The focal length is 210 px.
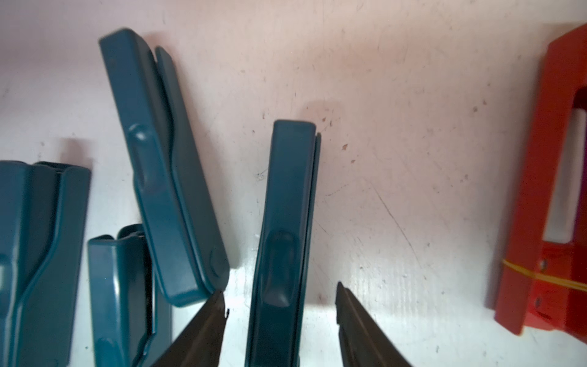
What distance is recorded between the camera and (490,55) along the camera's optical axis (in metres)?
0.121

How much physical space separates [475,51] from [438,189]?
0.259 ft

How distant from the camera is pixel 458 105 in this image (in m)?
0.123

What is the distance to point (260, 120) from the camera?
0.134 m

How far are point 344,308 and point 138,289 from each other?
11.4 cm

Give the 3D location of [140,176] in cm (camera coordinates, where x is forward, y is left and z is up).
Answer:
(11.0, 7.8, 0.3)

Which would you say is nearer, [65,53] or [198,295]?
[198,295]

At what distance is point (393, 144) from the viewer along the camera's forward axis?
0.126 metres

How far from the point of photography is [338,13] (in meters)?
0.129

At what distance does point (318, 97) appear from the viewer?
0.428 ft

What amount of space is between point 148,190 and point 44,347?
0.420 feet

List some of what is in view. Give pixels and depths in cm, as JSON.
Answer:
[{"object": "tilted teal plier", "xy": [165, 165], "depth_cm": 11.0}]

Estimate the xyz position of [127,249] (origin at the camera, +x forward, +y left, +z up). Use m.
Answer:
(0.112, 0.086, -0.033)

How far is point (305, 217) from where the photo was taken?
0.105 meters

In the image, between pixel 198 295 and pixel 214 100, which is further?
pixel 214 100

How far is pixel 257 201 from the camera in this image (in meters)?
0.135

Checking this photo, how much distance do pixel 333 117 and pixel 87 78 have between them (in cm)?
17.3
